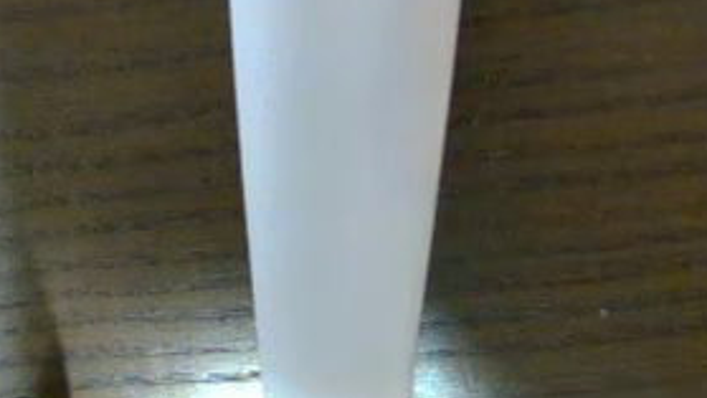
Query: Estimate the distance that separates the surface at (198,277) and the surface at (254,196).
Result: 0.5 in
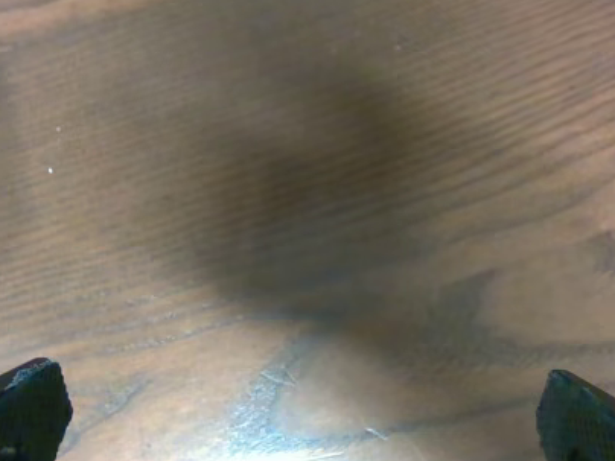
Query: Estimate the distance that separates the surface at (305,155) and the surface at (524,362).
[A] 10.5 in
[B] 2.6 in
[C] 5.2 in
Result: C
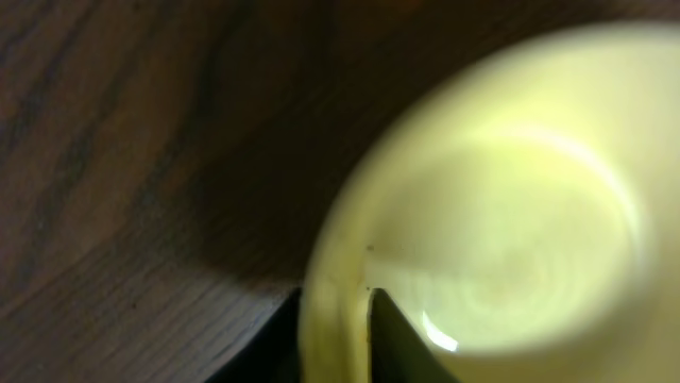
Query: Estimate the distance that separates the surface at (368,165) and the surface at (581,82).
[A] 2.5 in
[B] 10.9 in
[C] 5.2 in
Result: A
